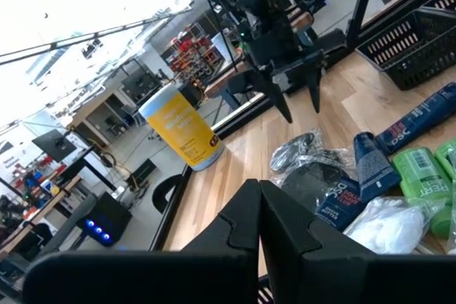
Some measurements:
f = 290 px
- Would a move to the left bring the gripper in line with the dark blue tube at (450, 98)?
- no
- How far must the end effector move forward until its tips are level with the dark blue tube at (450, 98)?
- 0.218 meters forward.
